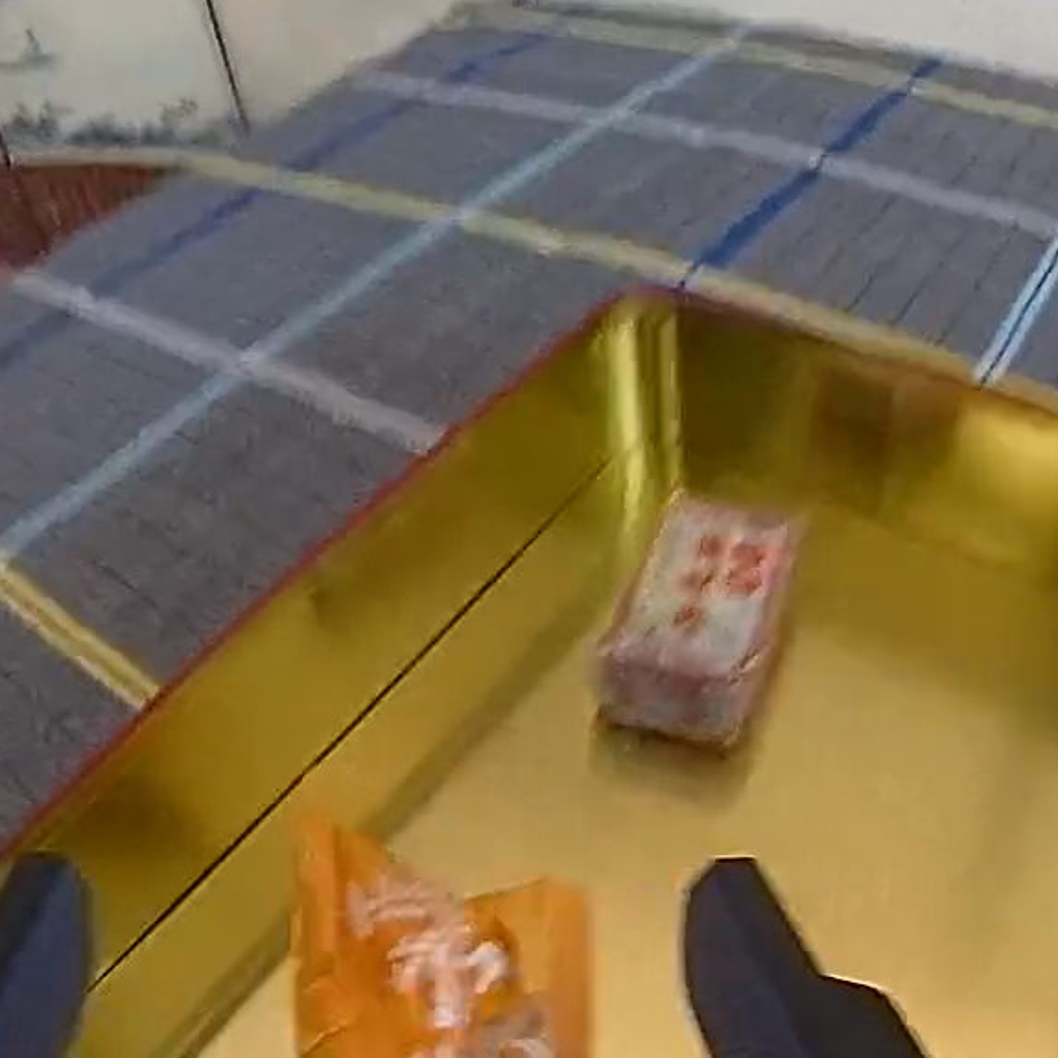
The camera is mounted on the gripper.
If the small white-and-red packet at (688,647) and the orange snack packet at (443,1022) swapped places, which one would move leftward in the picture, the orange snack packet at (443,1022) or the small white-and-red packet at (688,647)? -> the small white-and-red packet
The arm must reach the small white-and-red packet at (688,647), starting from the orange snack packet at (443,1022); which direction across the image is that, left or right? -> right
